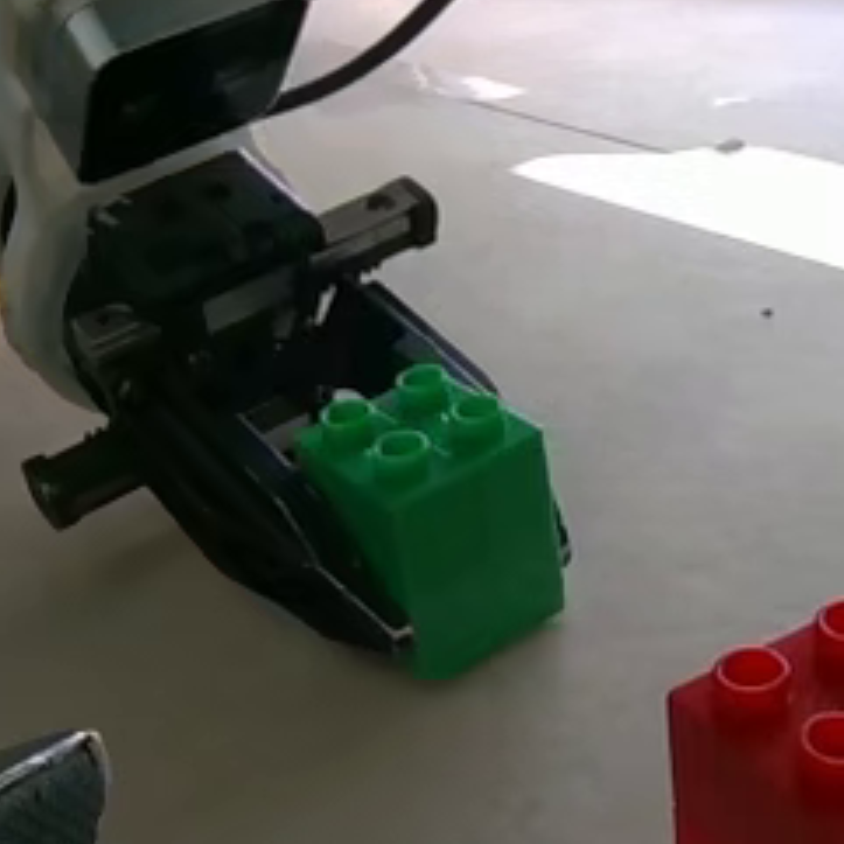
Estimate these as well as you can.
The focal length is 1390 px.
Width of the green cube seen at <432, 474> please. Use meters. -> About 0.034 m.
